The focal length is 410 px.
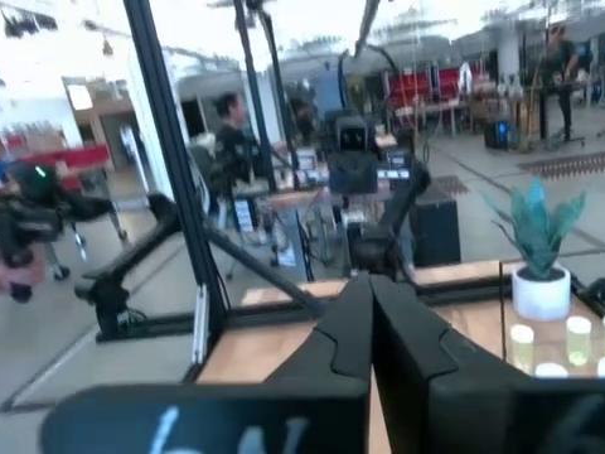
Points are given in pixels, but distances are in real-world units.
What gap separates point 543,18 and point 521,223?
16.464 feet

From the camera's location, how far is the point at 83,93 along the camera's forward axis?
4.162m

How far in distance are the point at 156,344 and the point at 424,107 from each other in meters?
4.483

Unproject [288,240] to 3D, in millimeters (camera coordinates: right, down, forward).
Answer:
(-80, 78, 2462)

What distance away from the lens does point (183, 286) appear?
317.7cm

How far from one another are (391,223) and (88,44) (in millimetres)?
4373

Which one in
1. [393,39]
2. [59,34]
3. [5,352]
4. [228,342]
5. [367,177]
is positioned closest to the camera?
[367,177]

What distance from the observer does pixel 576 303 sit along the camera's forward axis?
0.726 meters

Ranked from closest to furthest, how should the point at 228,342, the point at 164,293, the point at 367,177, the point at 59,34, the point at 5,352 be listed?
1. the point at 367,177
2. the point at 228,342
3. the point at 5,352
4. the point at 164,293
5. the point at 59,34

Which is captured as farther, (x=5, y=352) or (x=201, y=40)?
(x=201, y=40)

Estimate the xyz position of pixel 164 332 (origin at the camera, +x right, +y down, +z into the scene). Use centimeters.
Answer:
(-29.2, 22.5, 90.3)

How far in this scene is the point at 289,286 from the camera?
85.6 cm

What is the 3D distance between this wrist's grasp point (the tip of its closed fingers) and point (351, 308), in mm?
28

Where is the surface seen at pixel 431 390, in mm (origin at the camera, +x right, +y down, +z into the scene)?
(19, 25, 60)

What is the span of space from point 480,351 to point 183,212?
2.660 feet

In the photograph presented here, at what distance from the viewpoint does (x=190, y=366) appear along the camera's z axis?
77.9 centimetres

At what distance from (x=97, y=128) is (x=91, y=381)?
110.84 inches

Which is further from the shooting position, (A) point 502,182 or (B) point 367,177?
(A) point 502,182

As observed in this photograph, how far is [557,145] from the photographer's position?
192.09 inches

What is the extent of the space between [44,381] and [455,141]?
455.4cm

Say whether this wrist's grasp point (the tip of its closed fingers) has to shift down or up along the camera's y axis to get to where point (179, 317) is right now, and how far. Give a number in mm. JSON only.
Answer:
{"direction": "down", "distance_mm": 181}

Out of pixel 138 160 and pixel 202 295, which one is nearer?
pixel 202 295

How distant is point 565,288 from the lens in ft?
2.240

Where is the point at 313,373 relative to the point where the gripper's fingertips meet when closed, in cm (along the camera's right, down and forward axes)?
(-1.8, 0.3, -4.9)

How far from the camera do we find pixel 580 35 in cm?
442.0

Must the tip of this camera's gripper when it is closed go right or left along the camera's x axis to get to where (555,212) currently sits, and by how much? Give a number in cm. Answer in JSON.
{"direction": "right", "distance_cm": 42.6}

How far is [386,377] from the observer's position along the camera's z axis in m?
0.087
